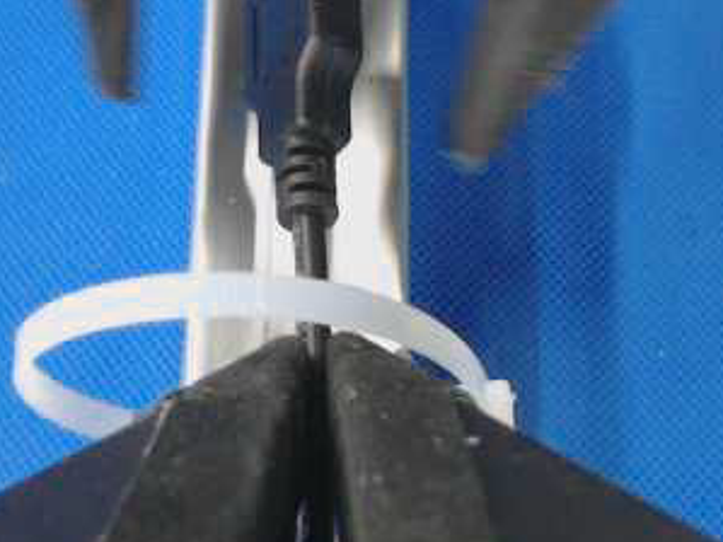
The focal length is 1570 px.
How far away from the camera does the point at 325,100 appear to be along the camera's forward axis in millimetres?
182

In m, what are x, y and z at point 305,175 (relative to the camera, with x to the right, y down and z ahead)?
(-0.006, -0.011, 0.178)

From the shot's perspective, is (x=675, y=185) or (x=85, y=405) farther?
(x=675, y=185)

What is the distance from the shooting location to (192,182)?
0.823 feet

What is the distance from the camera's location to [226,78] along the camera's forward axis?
23.3cm

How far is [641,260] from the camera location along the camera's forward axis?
25.0 centimetres

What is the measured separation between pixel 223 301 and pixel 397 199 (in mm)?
83

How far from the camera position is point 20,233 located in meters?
0.244

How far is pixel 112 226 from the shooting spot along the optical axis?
9.68 inches

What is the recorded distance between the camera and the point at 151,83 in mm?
259

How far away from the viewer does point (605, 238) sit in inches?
9.91

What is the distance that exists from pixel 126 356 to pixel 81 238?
22mm

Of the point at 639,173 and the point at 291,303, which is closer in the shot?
the point at 291,303

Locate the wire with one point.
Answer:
[315, 240]

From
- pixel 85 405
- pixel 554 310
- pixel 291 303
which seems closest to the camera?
pixel 291 303

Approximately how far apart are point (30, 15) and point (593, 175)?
0.097 metres

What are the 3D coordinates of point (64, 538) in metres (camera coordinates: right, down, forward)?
(-0.017, 0.016, 0.091)

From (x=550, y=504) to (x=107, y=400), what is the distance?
142 mm
